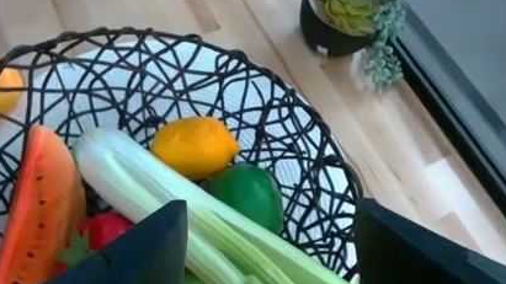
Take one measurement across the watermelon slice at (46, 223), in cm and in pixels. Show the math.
Physical size ≈ 4.7 cm
Edge pixels: (8, 213), (78, 232)
Size in the image = √((78 − 8)² + (232 − 213)²) = 73 px
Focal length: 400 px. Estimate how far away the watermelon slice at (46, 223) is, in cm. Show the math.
Distance = focal length × physical size / size in the image = 400 × 4.7 / 73 = 25.8 cm
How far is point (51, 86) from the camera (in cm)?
39.3
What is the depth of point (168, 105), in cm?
40.7
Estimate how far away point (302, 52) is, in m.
0.49
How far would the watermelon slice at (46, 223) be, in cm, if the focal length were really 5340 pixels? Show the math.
Distance = focal length × physical size / size in the image = 5340 × 4.7 / 73 = 343.8 cm
